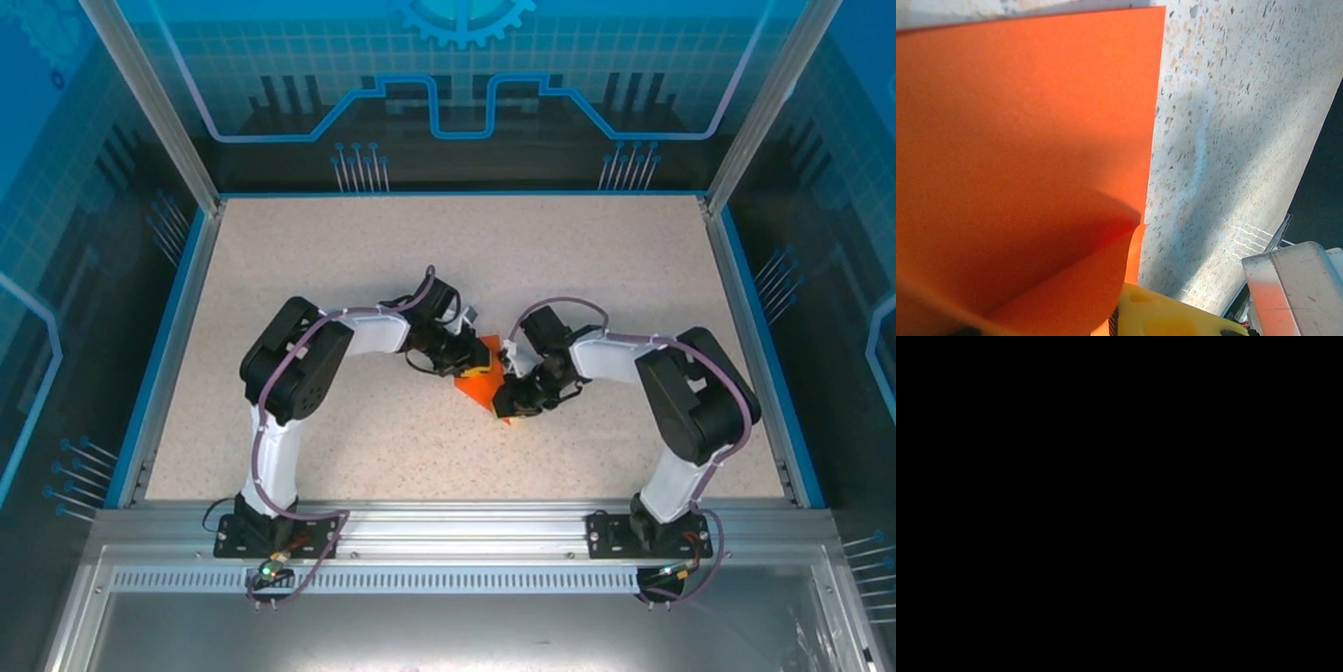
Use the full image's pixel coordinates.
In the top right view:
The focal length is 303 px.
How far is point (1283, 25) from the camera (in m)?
0.149
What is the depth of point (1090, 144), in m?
0.077
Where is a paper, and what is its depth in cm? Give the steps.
Location: (1003, 154)
Opposite edges: (1005, 21), (1005, 332)
Span in pixels = 332 - 21 = 311 px
Physical span ≈ 6.0 cm
Depth = focal length × physical span / span in pixels = 303 × 6.0 / 311 = 5.8 cm
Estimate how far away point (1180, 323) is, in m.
0.067
